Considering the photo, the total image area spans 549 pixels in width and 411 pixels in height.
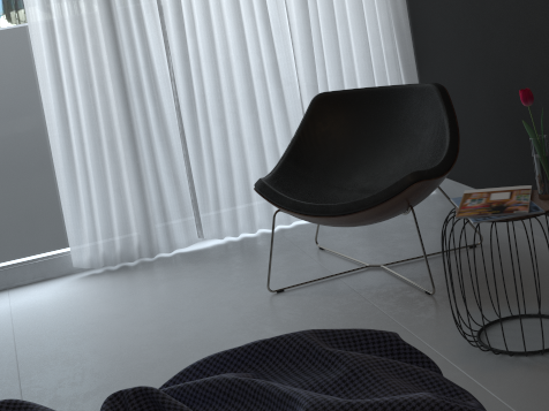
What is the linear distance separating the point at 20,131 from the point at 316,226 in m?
1.48

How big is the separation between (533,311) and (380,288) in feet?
2.14

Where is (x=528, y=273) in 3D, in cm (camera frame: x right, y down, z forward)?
(95, 25, 393)

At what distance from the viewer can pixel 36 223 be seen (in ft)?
15.8

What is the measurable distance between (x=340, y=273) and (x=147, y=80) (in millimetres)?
1309

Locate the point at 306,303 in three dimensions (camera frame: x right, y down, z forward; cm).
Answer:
(12, 37, 399)

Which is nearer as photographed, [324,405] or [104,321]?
[324,405]

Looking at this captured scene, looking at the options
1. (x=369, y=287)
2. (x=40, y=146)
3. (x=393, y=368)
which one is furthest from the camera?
(x=40, y=146)

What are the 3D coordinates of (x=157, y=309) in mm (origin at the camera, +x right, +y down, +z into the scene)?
(-473, 411, 4199)

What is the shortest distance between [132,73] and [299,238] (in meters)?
1.10

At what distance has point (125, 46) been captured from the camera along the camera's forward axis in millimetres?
4688

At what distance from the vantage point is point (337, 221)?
3884mm

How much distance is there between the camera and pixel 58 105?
462 cm

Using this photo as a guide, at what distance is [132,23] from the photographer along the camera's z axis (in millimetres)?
4671

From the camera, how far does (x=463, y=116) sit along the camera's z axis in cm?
474

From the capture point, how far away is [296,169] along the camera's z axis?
14.2ft

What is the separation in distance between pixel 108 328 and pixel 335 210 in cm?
101

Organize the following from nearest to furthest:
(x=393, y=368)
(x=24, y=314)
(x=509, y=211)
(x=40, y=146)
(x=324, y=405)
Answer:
(x=324, y=405) → (x=393, y=368) → (x=509, y=211) → (x=24, y=314) → (x=40, y=146)

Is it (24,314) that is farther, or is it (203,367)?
(24,314)

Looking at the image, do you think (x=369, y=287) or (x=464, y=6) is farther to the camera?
(x=464, y=6)

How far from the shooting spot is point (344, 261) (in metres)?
4.41

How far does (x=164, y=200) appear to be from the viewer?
4863 mm

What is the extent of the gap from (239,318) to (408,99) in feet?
3.90
